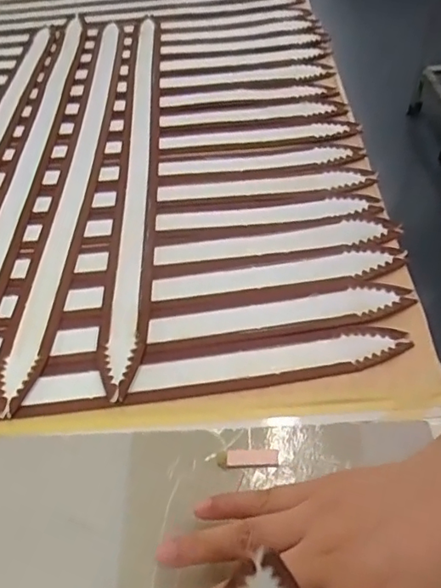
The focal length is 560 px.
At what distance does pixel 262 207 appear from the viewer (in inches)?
18.43

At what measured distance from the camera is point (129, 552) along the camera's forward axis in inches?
11.43

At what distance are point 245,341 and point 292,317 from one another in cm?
3.7

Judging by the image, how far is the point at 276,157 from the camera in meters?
0.52

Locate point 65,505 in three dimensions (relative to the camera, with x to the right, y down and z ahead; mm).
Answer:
(-87, 118, 309)

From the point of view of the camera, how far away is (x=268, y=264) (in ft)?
1.39

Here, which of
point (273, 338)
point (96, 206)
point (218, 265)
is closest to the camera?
point (273, 338)

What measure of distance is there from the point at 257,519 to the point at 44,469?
135 millimetres

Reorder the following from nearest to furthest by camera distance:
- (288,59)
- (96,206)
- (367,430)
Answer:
(367,430)
(96,206)
(288,59)

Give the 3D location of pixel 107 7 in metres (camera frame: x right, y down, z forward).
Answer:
(-0.150, -0.378, 0.771)

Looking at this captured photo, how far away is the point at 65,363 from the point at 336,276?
19.9cm

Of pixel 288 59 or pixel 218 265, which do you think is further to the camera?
pixel 288 59

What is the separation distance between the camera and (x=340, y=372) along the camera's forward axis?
1.173ft

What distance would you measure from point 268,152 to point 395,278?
7.35 inches

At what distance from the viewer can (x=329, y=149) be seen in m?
0.52

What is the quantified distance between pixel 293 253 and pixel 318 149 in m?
0.14

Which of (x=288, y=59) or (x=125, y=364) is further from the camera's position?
(x=288, y=59)

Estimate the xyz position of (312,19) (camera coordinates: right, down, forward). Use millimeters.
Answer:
(110, -329, 701)

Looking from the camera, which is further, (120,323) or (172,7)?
(172,7)

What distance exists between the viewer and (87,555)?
11.39 inches

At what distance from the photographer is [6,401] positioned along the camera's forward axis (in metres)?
0.35

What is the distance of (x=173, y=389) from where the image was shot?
0.35 meters

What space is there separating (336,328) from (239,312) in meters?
0.07
